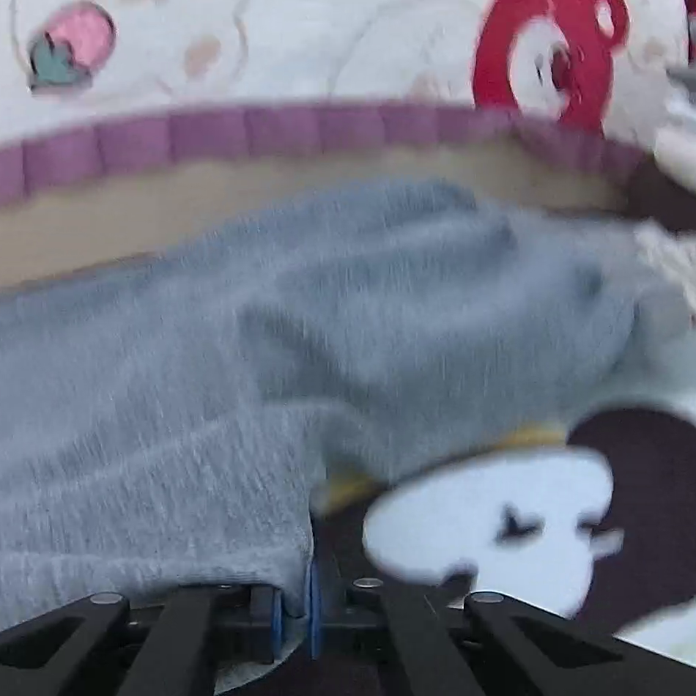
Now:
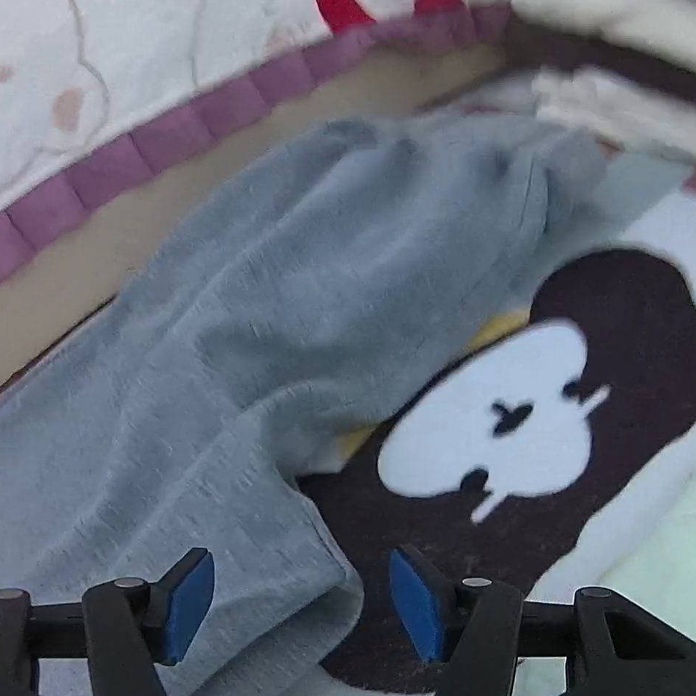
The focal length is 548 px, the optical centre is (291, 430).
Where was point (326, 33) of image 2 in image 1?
[469, 102]
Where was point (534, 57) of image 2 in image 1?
[642, 210]
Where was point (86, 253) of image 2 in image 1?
[151, 200]
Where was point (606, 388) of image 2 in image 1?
[620, 534]
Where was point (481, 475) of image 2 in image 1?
[469, 575]
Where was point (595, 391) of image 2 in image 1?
[608, 532]
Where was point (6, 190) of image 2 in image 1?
[106, 103]
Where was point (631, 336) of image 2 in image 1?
[657, 495]
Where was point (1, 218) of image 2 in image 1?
[89, 127]
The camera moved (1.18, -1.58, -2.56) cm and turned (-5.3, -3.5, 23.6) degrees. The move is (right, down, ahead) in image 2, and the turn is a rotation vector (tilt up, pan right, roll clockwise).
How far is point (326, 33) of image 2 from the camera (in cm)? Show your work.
In image 1: (469, 102)
Lens distortion: too large to triangulate
Estimated depth ≈ 37.9 cm
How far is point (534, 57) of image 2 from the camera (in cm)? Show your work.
In image 1: (642, 210)
Lens distortion: too large to triangulate
Estimated depth ≈ 42.1 cm
